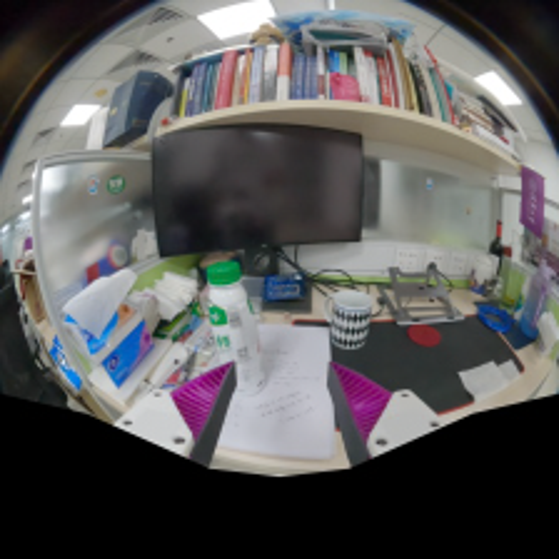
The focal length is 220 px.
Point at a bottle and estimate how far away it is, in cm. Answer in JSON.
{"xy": [230, 318], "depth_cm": 26.3}
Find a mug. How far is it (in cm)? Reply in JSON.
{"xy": [350, 315], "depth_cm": 41.2}
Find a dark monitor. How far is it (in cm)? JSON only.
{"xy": [255, 185], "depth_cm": 60.1}
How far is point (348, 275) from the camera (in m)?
0.727
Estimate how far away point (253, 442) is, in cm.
24.5
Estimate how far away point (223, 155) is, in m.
0.547
